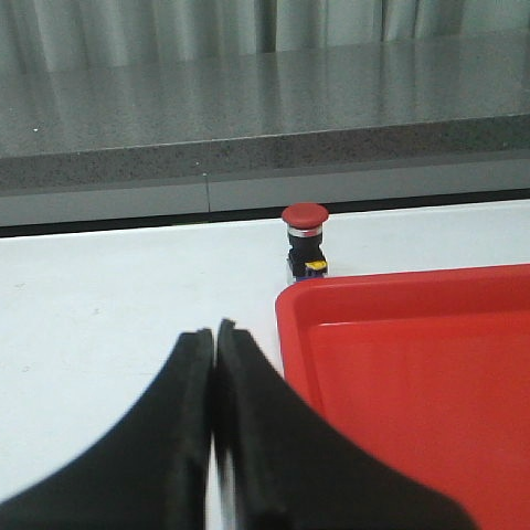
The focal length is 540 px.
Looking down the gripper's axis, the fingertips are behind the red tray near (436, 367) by 22.1 cm.
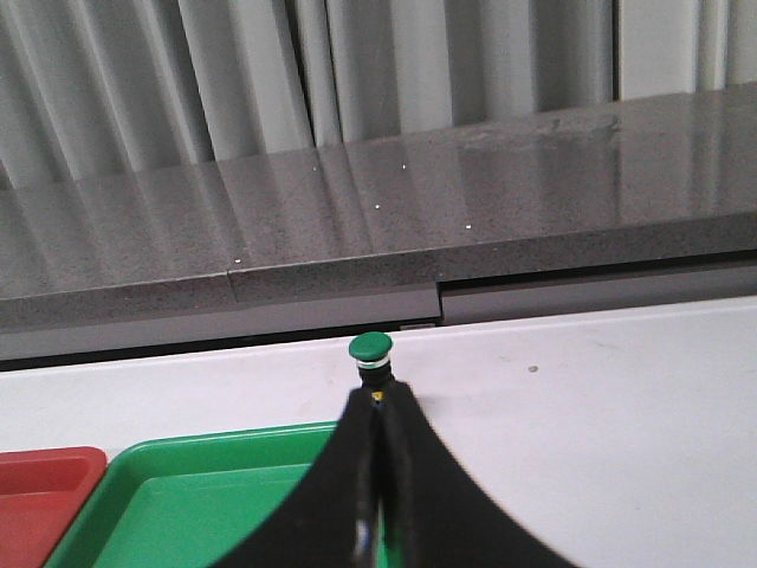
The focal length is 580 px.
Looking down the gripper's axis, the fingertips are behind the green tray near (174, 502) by 27.7 cm.
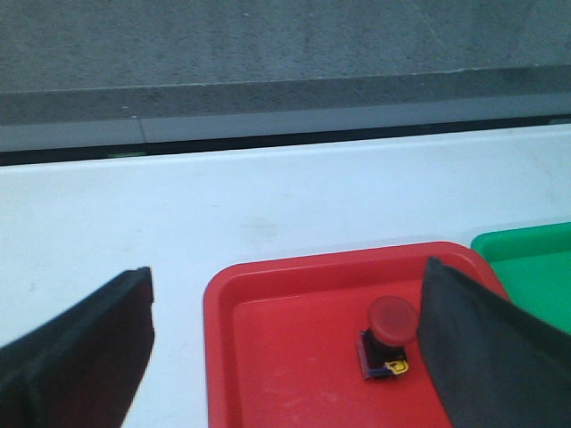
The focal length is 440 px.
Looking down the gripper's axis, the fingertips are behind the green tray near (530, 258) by 30.1 cm.
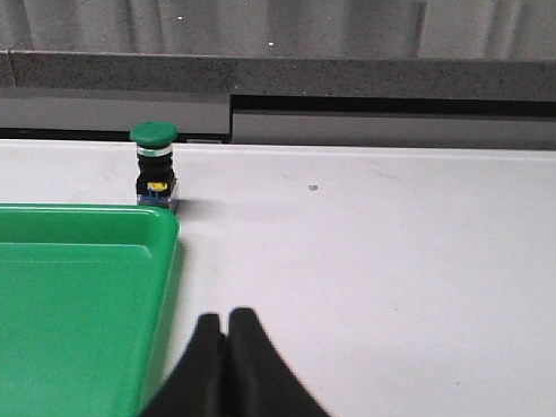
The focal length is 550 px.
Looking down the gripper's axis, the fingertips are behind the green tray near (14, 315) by 22.4 cm.
